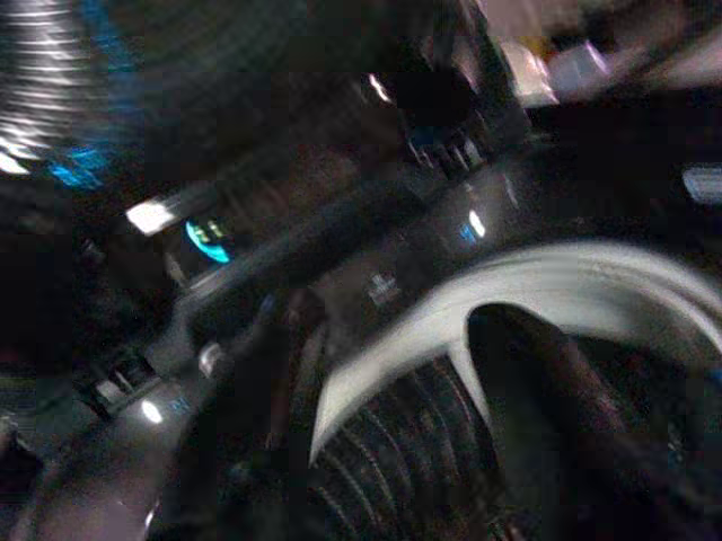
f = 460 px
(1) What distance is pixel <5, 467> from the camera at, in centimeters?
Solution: 27.9
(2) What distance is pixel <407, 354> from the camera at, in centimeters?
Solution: 44.7
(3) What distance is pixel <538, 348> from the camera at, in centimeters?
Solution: 7.7
